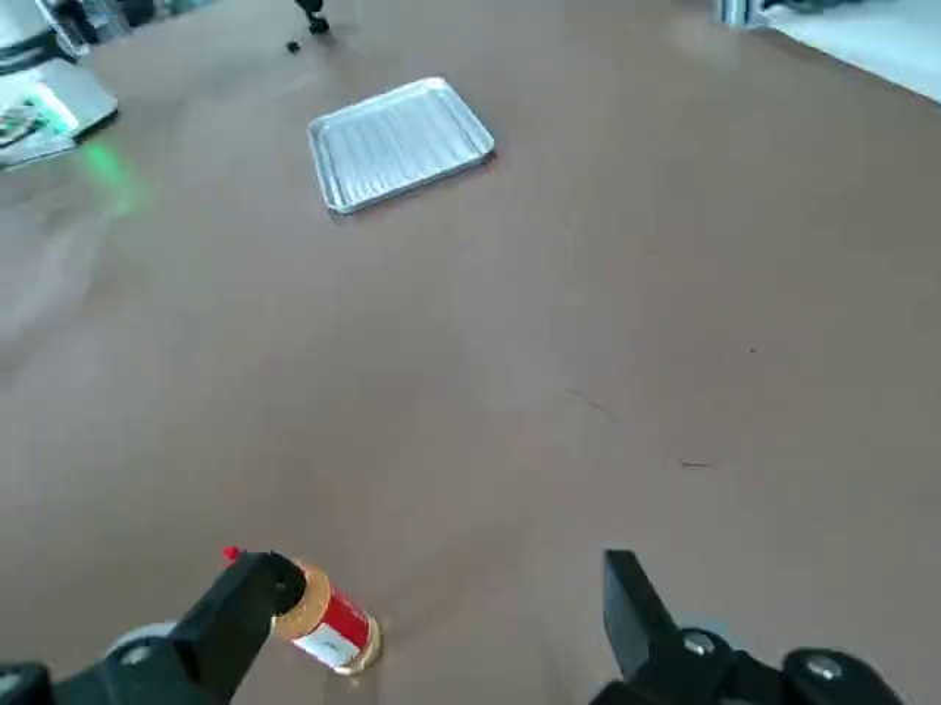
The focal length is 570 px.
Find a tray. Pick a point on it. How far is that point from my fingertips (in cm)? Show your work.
Where the fingertips would meet: at (441, 554), depth ≈ 15.6 cm
Tray: at (393, 143), depth ≈ 70.3 cm
Ahead = object depth − fingertip depth = 70.3 − 15.6 = 54.7 cm
Right of the fingertips ≈ -8.9 cm
Down from the fingertips ≈ -31.7 cm
Distance = √(ahead² + right² + down²) = √(54.7² + (-8.9)² + (-31.7)²) = 63.8 cm
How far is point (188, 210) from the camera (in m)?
0.716
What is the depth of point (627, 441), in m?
0.360
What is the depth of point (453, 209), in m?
0.581
